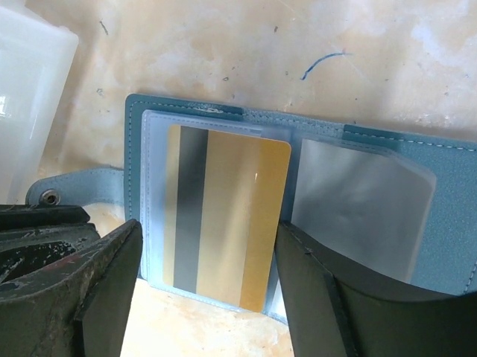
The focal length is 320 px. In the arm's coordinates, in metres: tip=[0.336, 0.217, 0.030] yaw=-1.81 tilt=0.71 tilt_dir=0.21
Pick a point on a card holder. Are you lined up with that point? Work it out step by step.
Card holder: pixel (468, 194)
Spot straight below the gripper: (209, 224)
Gap right in the image ~ 0.099 m
Gap up in the image ~ 0.024 m
Image right, in the arm's axes = (cos(yaw), sin(yaw)) = (cos(-1.81), sin(-1.81)) = (-0.237, -0.972)
Image up, in the arm's axes = (-sin(yaw), cos(yaw)) = (0.972, -0.237)
Move = gap right * image right + gap up * image up = 0.099 * (-0.237, -0.972) + 0.024 * (0.972, -0.237) = (0.000, -0.102) m
Goal = tip + move = (0.336, 0.217) + (0.000, -0.102) = (0.336, 0.115) m
Distance to move = sqrt(0.000**2 + (-0.102)**2) = 0.102 m
Lined up (within 0.02 m)? 0.102 >= 0.02, so no
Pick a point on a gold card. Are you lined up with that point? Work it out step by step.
Gold card: pixel (229, 216)
Spot straight below the gripper: (209, 224)
Gap right in the image ~ 0.010 m
Gap up in the image ~ 0.006 m
Image right, in the arm's axes = (cos(yaw), sin(yaw)) = (cos(-1.81), sin(-1.81)) = (-0.237, -0.972)
Image up, in the arm's axes = (-sin(yaw), cos(yaw)) = (0.972, -0.237)
Move = gap right * image right + gap up * image up = 0.010 * (-0.237, -0.972) + 0.006 * (0.972, -0.237) = (0.003, -0.011) m
Goal = tip + move = (0.336, 0.217) + (0.003, -0.011) = (0.339, 0.206) m
Distance to move = sqrt(0.003**2 + (-0.011)**2) = 0.011 m
Lined up (within 0.02 m)? 0.011 < 0.02, so yes
